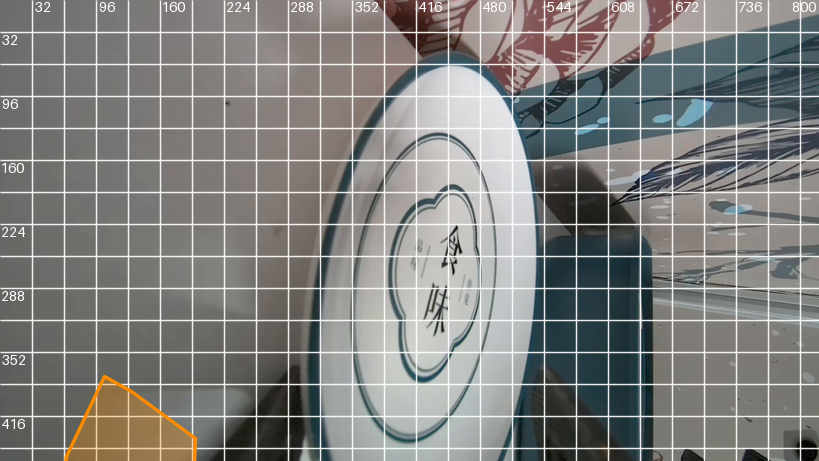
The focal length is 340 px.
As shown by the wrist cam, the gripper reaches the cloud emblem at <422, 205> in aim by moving up.
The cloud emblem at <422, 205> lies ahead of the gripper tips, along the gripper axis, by 0.06 metres.
